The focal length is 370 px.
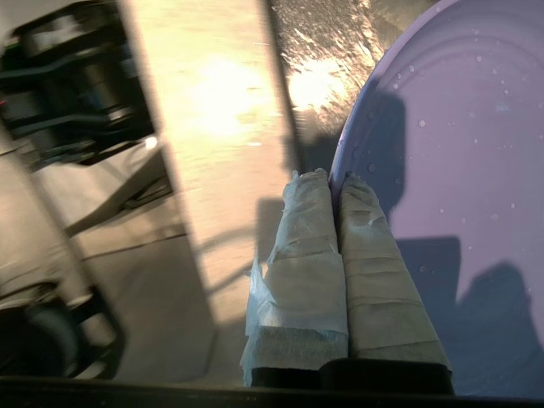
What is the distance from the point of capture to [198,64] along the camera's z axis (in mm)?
287

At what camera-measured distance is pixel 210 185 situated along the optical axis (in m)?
0.307

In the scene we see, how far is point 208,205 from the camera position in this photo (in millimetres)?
310

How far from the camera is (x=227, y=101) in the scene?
29.3 cm

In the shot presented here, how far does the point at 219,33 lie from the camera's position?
0.281 metres

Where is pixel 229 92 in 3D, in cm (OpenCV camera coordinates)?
(-3.3, -8.8, 29.1)

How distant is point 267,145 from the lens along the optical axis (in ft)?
0.986

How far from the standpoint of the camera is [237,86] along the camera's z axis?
0.290 m

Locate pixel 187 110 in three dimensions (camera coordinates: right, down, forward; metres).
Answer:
(-0.067, -0.074, 0.294)

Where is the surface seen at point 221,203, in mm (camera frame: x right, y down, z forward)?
(-42, -1, 310)

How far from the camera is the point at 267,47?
28.2 cm

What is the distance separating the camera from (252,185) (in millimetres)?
308
